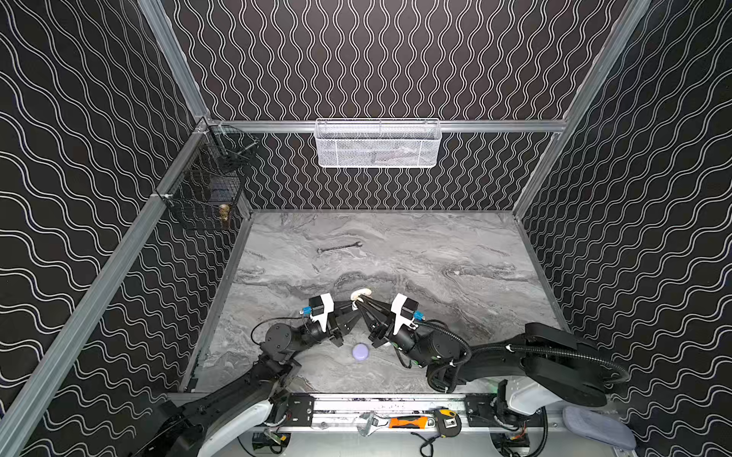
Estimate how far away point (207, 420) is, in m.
0.466
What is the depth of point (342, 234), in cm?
115.4
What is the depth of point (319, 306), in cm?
58.2
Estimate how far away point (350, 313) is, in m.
0.650
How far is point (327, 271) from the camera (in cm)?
104.3
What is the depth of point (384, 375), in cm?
82.6
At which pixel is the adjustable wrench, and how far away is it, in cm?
(365, 422), 73.7 cm
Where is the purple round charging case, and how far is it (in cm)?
(360, 352), 84.5 cm
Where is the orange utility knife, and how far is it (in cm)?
(422, 422), 73.4 cm
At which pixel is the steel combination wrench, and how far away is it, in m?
(356, 243), 1.118 m
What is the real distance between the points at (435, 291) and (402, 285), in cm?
11.7
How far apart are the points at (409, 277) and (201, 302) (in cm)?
70.8
